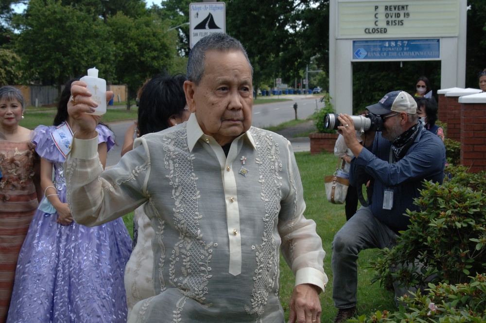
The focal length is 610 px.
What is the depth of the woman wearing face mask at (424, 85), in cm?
968.0
